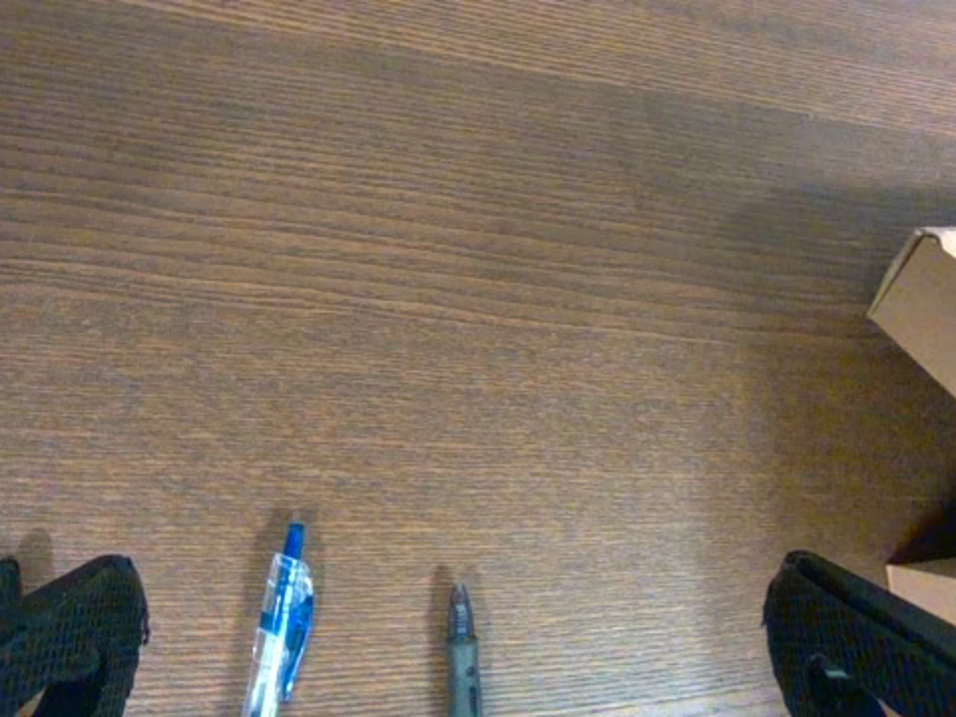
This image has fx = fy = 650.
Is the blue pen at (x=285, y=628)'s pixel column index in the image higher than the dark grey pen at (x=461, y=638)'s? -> no
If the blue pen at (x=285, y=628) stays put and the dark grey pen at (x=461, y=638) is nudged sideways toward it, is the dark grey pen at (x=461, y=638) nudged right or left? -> left
